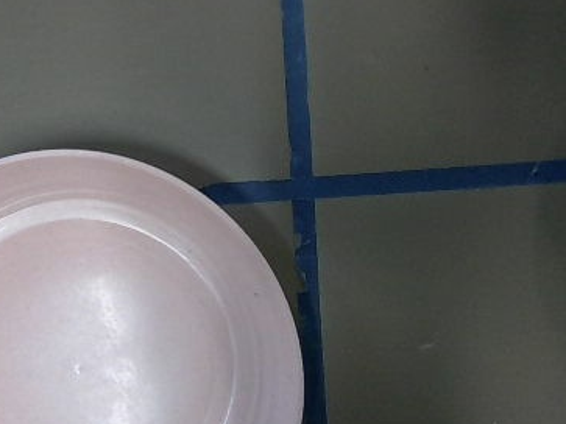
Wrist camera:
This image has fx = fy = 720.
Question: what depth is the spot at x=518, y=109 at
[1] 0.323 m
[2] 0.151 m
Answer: 1

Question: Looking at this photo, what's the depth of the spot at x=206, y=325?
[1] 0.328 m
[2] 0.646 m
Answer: 1

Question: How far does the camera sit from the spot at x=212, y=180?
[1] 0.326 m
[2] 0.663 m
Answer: 1

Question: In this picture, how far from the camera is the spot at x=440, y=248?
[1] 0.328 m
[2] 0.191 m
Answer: 1

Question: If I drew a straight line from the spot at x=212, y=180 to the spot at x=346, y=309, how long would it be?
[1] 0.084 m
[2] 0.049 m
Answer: 1

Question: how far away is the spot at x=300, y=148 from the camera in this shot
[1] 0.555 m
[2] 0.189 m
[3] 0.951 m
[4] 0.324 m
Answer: 4

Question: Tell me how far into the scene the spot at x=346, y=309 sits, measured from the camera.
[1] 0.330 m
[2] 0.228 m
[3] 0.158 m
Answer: 1

